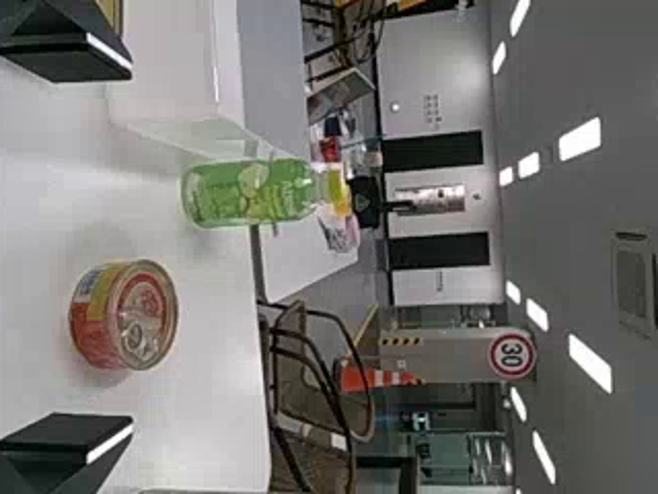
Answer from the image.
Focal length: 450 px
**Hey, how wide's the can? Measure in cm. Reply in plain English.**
Side to side, the width of the can is about 7.9 cm.

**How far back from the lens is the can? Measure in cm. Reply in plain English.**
From the viewpoint of this photo, the can is 29.2 cm away.

